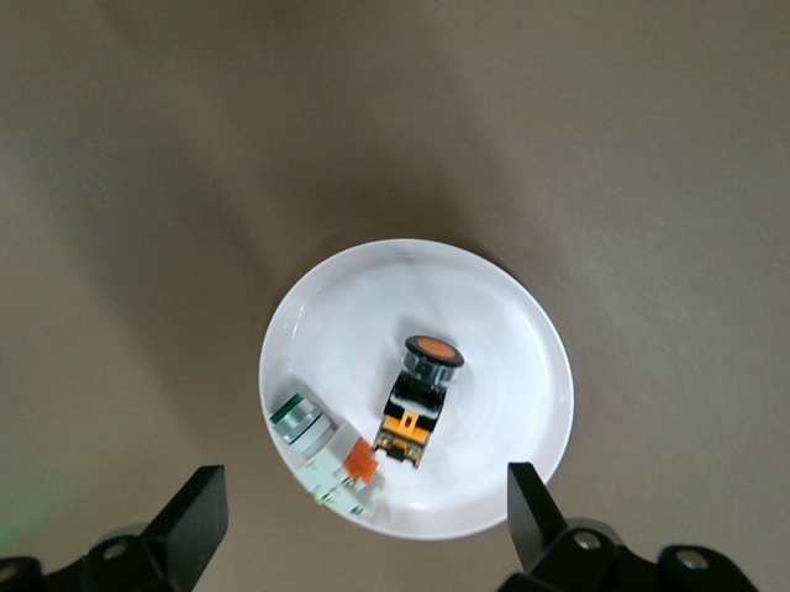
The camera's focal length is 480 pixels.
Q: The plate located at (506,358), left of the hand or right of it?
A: Right
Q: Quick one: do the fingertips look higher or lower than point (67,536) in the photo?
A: Higher
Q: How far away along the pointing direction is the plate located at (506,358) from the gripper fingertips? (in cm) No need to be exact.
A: 11 cm
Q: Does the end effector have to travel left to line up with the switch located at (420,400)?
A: No
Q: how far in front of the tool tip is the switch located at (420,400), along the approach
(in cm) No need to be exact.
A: 9 cm
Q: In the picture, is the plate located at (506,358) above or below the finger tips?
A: Above
